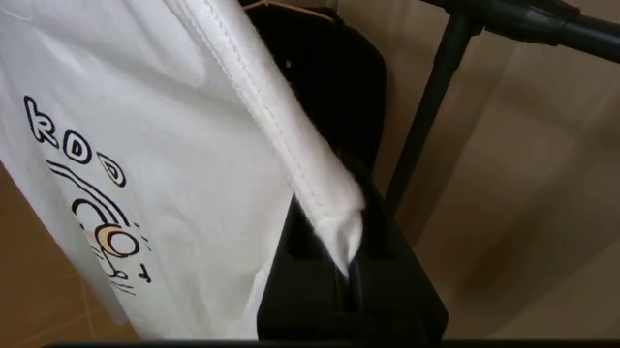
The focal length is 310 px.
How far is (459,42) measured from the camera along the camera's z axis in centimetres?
28.7

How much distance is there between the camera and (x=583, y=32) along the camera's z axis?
8.59 inches

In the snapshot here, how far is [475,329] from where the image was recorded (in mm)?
773

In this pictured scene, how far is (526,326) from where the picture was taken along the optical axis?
0.649 metres

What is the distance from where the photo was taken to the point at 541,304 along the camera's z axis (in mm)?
609
